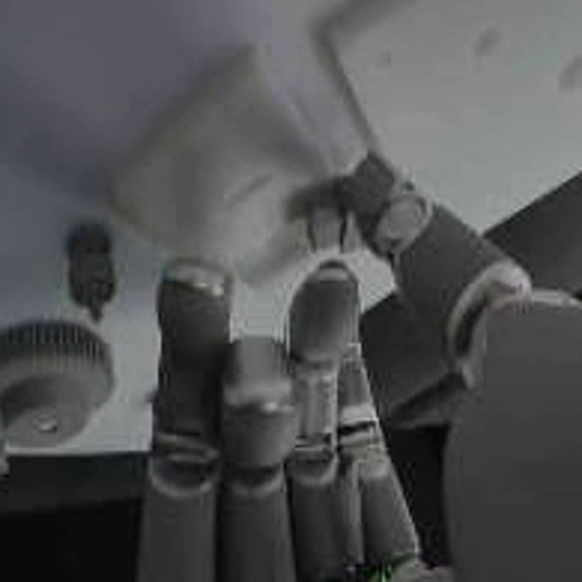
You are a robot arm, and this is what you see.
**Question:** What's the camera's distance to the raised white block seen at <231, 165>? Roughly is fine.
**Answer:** ~11 cm

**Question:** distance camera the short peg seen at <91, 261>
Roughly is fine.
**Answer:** ~11 cm

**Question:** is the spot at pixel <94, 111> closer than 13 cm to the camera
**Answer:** yes

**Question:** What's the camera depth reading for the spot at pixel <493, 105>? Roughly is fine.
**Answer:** ~12 cm

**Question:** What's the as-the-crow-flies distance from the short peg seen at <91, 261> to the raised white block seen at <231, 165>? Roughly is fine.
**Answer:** ~5 cm

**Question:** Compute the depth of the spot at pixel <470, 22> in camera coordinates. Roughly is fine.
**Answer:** ~9 cm

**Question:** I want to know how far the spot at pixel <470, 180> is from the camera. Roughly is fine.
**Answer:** ~16 cm

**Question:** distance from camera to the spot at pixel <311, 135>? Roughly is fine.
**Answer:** ~12 cm

